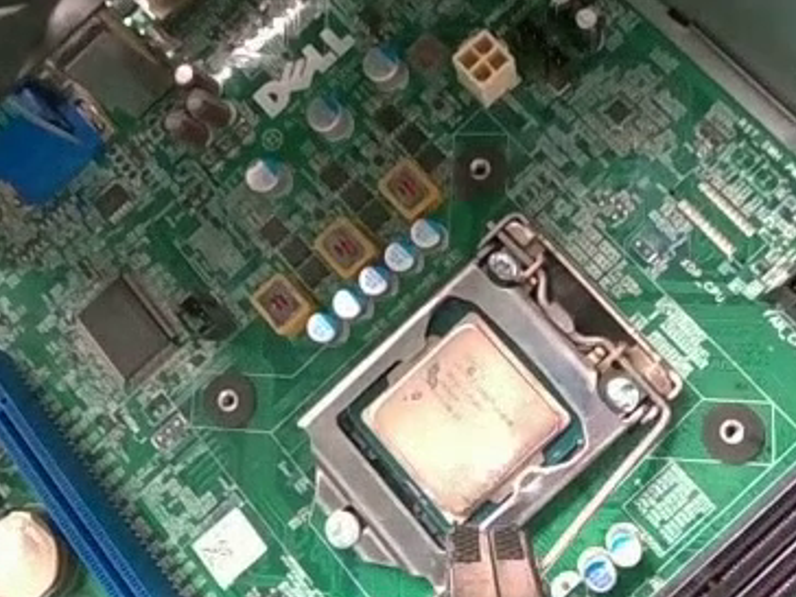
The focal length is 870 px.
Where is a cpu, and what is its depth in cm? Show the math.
Location: (464, 416)
Endpoints: (405, 469), (522, 363)
Span in the image = √((522 − 405)² + (469 − 363)²) = 158 px
Actual span ≈ 3.2 cm
Depth = focal length × actual span / span in the image = 870 × 3.2 / 158 = 17.6 cm
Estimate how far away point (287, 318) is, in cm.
18.4
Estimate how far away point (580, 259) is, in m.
0.18
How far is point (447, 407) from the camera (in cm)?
17.7
